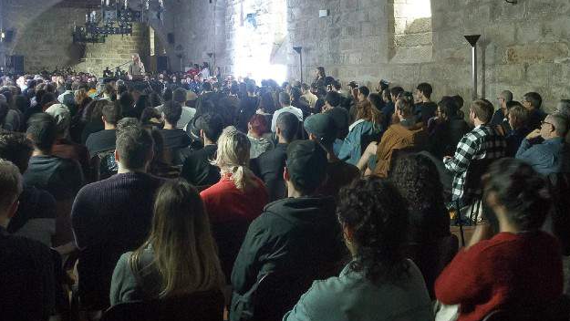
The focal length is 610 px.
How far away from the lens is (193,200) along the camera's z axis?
2.06 metres

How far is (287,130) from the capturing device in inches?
163

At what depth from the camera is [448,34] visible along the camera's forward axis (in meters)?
8.61

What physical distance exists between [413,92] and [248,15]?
306 inches

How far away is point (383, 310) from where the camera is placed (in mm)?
1799

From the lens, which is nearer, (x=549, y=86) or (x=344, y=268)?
(x=344, y=268)

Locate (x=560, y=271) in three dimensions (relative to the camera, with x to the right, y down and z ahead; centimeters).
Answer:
(91, 36, 201)

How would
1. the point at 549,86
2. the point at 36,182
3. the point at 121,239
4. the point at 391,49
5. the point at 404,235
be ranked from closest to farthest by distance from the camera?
1. the point at 404,235
2. the point at 121,239
3. the point at 36,182
4. the point at 549,86
5. the point at 391,49

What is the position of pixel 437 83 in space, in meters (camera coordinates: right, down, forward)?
(2.25, -1.14, 8.89)

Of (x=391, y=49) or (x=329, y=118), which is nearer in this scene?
(x=329, y=118)

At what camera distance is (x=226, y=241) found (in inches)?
115

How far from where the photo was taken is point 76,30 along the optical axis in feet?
69.4

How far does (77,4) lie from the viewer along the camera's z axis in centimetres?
2616

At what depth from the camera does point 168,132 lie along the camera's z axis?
4714 millimetres

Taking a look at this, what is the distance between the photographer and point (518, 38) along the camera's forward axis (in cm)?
742

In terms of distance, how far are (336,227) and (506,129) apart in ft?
13.3

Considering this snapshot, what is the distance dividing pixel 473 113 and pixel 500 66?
360cm

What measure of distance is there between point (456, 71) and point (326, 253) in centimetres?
674

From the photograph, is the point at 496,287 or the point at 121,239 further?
the point at 121,239

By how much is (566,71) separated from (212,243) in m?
5.98

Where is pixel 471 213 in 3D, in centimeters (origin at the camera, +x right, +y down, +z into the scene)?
(133, 38, 432)

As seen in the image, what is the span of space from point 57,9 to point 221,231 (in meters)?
25.7

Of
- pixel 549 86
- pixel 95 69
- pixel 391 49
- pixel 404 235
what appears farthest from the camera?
pixel 95 69
